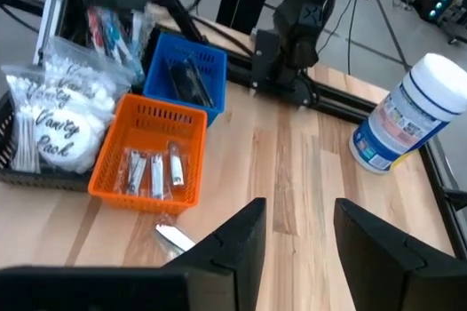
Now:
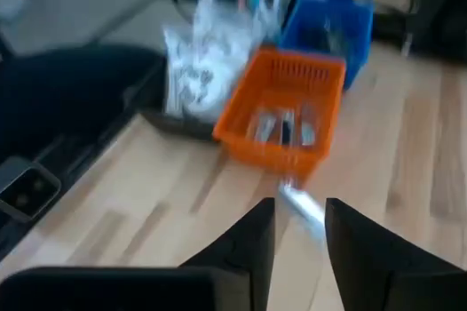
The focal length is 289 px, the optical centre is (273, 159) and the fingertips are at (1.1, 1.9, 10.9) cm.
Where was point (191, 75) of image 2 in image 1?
[51, 125]
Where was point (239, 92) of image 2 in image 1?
[108, 141]
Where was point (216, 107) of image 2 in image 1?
[83, 157]
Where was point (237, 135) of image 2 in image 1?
[111, 188]
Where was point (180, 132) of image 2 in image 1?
[40, 185]
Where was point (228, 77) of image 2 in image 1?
[95, 125]
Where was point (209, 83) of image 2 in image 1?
[74, 132]
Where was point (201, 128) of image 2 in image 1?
[67, 180]
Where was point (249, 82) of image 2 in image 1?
[116, 128]
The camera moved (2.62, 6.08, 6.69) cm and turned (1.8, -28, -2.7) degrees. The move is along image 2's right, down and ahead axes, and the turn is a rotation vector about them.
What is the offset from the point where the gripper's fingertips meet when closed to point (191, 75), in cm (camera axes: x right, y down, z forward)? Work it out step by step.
Same point in image 1: (51, 125)
Lens distortion: small
Corrected for the turn = (51, 125) rotated by (-1.8, 28, 2.7) degrees = (226, 135)
Disparity in y = 135 - 75 = 60 px
Pixels from centre = 135 - 159 = -24 px
Depth = (focal length * move down - pixels from centre * move ahead) / disparity = (289 * 6.08 - (-24) * 6.69) / 60 = (1757.12 - (-160.56)) / 60 = 1917.68 / 60 = 32.0 cm
Right of the camera = (x - centre x) * depth / focal length = (191 - 273) * 32.0 / 289 = -9.1 cm
Down from the camera = (y - centre y) * depth / focal length = (75 - 159) * 32.0 / 289 = -9.3 cm
Offset = (right, down, depth) - fingertips = (-9.1, -9.3, 32.0) - (1.1, 1.9, 10.9) = (-10.2, -11.2, 21.1) cm
If I closed now, would that point be between the fingertips? no
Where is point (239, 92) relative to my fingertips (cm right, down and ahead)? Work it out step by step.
Same point in image 1: (108, 141)
Lens distortion: small
Corrected for the turn = (108, 141) rotated by (-1.8, 28, 2.7) degrees = (265, 148)
Disparity in y = 148 - 92 = 56 px
Pixels from centre = 148 - 159 = -11 px
Depth = (focal length * move down - pixels from centre * move ahead) / disparity = (289 * 6.08 - (-11) * 6.69) / 56 = (1757.12 - (-73.59)) / 56 = 1830.71 / 56 = 32.7 cm
Right of the camera = (x - centre x) * depth / focal length = (239 - 273) * 32.7 / 289 = -3.8 cm
Down from the camera = (y - centre y) * depth / focal length = (92 - 159) * 32.7 / 289 = -7.6 cm
Offset = (right, down, depth) - fingertips = (-3.8, -7.6, 32.7) - (1.1, 1.9, 10.9) = (-4.9, -9.5, 21.8) cm
If I closed now, would that point be between the fingertips? no
